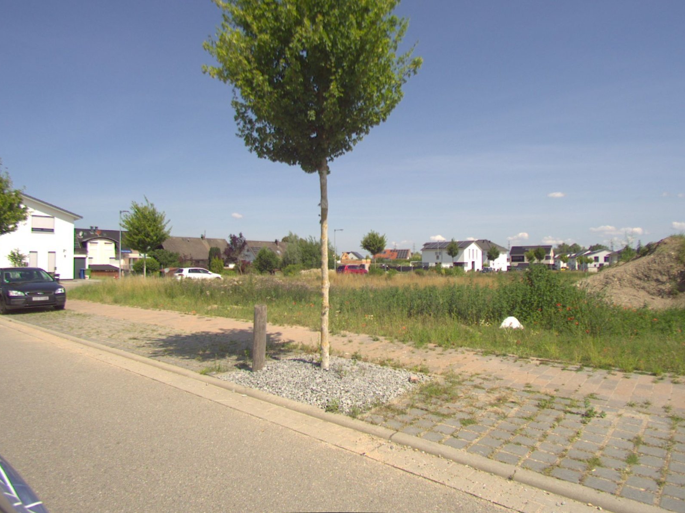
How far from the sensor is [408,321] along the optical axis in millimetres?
9218

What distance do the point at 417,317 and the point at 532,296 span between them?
248cm

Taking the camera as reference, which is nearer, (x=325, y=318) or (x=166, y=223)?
(x=325, y=318)

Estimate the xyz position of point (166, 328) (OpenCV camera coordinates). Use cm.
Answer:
(-413, 165, 999)

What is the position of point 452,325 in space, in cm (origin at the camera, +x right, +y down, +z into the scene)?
(225, 138, 878)

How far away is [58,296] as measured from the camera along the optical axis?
551 inches

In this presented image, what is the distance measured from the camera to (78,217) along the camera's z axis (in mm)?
38454

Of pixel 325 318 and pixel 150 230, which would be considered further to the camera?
pixel 150 230

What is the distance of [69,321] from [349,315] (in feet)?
25.3

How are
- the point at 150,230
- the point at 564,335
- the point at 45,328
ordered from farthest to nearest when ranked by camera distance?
the point at 150,230 > the point at 45,328 > the point at 564,335

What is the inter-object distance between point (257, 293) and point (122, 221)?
21.3 meters

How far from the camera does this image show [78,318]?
41.0 feet

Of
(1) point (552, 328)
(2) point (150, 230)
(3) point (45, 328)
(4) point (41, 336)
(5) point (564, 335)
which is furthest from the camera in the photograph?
(2) point (150, 230)

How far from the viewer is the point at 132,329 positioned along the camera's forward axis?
391 inches

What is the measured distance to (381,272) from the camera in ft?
165

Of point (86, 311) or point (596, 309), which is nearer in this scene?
point (596, 309)

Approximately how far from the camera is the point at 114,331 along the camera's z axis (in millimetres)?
9639

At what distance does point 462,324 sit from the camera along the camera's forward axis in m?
8.97

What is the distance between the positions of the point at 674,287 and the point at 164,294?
18.1 meters

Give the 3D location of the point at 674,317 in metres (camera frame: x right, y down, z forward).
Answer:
(6.52, 1.17, 8.46)

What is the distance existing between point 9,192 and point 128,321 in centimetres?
1217

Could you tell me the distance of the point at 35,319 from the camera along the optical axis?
40.7 ft

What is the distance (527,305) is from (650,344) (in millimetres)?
2744
